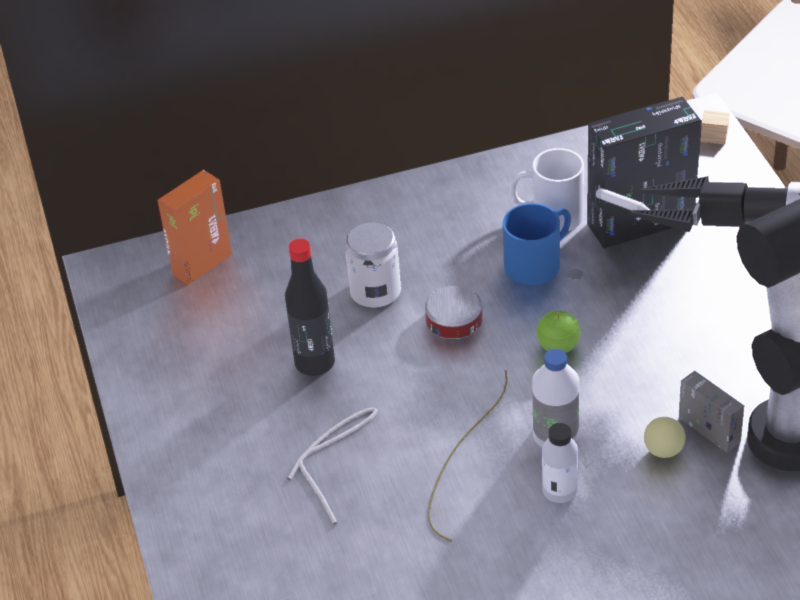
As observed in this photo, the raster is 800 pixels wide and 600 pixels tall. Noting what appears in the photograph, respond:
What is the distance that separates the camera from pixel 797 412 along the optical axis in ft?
8.151

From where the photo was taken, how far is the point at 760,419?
2.560 metres

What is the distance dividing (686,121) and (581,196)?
214mm

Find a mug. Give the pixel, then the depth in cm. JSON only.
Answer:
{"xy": [533, 242], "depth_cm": 276.5}

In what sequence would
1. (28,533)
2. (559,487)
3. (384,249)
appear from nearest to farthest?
(559,487) < (384,249) < (28,533)

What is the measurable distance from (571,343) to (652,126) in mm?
351

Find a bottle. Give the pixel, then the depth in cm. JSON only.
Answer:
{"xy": [555, 396], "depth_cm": 251.1}

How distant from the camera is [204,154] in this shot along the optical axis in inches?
124.58

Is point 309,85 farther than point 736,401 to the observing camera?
Yes

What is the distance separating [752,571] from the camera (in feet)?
7.944

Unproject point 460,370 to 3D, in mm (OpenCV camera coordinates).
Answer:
(88, 102, 2708)

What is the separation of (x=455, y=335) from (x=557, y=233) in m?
0.220

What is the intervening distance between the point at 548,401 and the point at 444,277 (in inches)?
15.55

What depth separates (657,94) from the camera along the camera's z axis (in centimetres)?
338.6

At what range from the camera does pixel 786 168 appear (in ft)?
13.935

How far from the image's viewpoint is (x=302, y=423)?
2.653 m

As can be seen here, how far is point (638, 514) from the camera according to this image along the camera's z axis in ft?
8.200

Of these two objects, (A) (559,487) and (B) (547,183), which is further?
(B) (547,183)

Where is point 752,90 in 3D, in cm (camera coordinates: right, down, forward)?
(70.5, -41.9, 372.6)
